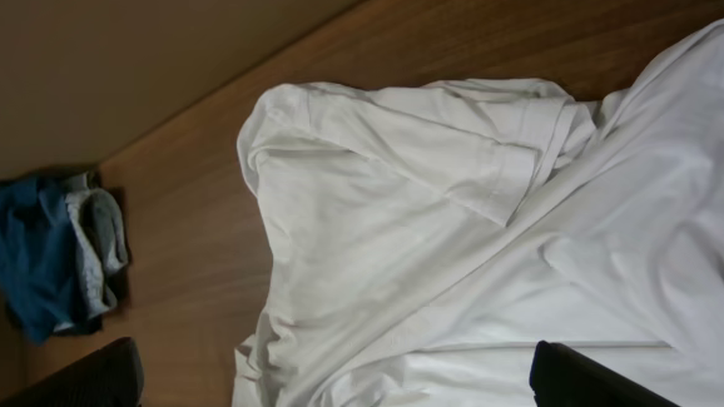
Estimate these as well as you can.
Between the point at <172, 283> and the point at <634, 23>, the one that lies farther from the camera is the point at <172, 283>.
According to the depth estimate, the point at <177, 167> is 21 inches from the camera.
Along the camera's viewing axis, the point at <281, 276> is 16 inches out.
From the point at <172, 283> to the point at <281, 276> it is 9 inches.
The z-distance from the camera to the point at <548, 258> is 11 inches.
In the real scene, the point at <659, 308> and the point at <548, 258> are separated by 3 inches, point to point.
